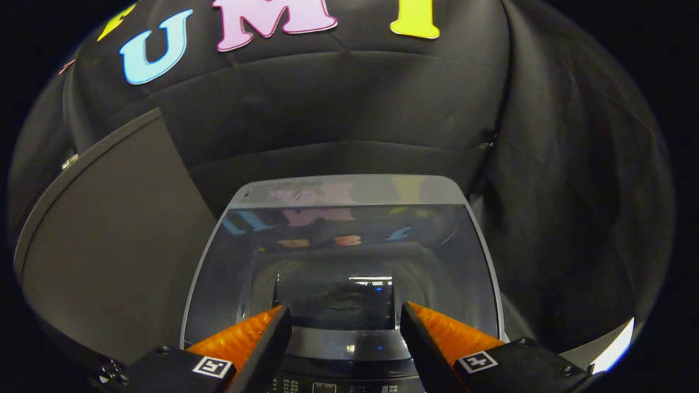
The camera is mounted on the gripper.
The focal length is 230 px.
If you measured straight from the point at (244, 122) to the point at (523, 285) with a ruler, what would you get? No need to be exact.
122 cm

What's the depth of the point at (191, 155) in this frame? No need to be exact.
69 cm

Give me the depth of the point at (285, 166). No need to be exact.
76 cm

